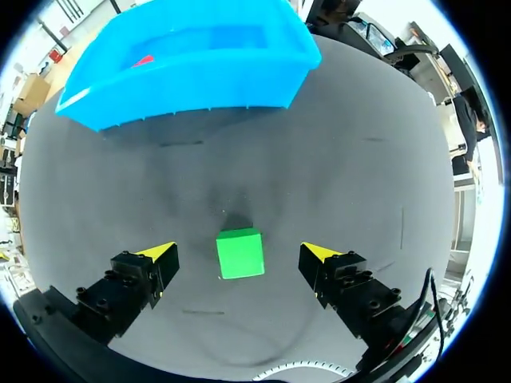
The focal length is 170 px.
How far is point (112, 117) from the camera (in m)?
0.113
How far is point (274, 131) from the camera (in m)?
0.137
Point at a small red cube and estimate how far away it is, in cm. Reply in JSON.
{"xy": [142, 61], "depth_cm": 10.6}
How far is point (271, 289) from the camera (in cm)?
12.4
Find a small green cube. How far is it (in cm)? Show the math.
Location: (239, 253)
Edges: (218, 256), (263, 250)
Apparent span = √((263 - 218)² + (256 - 250)²) = 45 px
True span ≈ 2.8 cm
Distance = focal length × true span / apparent span = 170 × 2.8 / 45 = 10.6 cm
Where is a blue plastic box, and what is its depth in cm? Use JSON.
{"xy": [184, 90], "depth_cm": 10.4}
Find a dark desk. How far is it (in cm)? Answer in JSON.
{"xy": [362, 171], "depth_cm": 13.8}
